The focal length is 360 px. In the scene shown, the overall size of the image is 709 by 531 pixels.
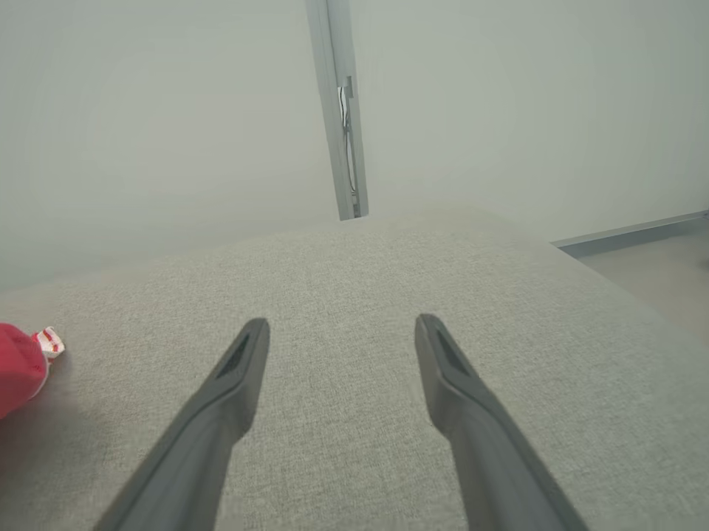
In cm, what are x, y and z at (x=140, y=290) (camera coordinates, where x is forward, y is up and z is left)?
(35.1, -2.5, 21.3)

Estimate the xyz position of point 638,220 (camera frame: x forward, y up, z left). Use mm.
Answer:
(980, 115, -739)

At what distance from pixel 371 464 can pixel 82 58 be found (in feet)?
2.405

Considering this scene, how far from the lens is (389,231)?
0.426 m

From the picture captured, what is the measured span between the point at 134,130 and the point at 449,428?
29.16 inches

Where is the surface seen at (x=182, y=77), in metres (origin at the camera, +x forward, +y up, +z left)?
(0.617, 0.314, 0.289)

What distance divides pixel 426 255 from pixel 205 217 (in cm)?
53.0

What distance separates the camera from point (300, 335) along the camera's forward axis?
26.4 cm

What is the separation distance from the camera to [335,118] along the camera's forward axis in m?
0.702

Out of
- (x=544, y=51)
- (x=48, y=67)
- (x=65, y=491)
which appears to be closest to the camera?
(x=65, y=491)

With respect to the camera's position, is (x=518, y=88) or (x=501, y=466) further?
(x=518, y=88)

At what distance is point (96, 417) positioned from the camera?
8.31 inches

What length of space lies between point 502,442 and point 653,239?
128.9cm

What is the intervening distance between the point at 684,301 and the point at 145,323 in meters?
1.045

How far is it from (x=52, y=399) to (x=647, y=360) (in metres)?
0.388

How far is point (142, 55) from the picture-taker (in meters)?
0.590

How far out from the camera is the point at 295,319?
28.1cm

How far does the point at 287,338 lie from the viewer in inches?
10.31

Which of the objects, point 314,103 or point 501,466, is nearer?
point 501,466

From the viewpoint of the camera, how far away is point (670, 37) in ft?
2.498

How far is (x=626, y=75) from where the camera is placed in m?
0.784

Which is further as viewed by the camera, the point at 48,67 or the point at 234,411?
the point at 48,67

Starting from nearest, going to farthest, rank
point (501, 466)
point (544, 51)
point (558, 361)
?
point (501, 466) < point (558, 361) < point (544, 51)
